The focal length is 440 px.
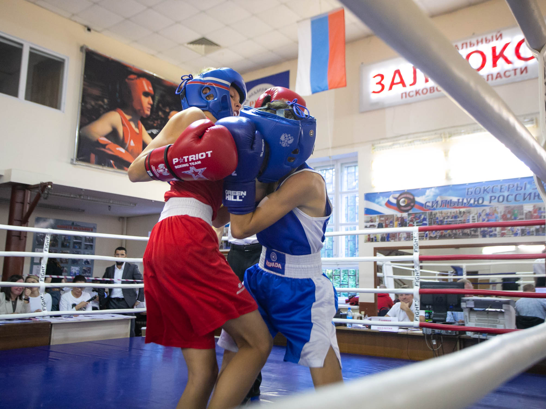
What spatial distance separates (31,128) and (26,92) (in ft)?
1.80

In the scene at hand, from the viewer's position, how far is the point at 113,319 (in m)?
3.38

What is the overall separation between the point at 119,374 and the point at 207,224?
1191mm

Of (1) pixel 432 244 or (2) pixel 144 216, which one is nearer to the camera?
(1) pixel 432 244

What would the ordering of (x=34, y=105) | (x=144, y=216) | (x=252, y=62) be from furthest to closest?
1. (x=144, y=216)
2. (x=252, y=62)
3. (x=34, y=105)

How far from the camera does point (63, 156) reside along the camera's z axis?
6803 millimetres

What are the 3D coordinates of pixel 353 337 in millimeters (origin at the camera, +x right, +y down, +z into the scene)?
(555, 915, 3039)

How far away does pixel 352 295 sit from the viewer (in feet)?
22.9

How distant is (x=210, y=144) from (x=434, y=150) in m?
5.45

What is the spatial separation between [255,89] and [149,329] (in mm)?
7257

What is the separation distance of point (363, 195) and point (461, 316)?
2859mm

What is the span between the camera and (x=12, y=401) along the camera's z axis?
1610mm

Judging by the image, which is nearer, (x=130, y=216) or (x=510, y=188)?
(x=510, y=188)

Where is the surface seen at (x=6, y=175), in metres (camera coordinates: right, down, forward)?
(-3.64, -0.39, 6.07)

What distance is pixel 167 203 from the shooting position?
53.7 inches

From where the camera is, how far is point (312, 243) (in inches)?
53.3

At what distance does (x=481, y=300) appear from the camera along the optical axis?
2.89m

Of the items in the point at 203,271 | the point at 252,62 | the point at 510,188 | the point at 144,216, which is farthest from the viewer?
the point at 144,216

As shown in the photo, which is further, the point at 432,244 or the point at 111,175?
the point at 111,175

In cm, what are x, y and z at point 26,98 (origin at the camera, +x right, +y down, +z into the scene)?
(-360, -155, 649)

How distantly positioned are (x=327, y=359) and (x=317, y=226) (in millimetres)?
384

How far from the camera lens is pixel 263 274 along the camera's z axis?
139 centimetres

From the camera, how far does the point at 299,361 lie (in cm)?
127
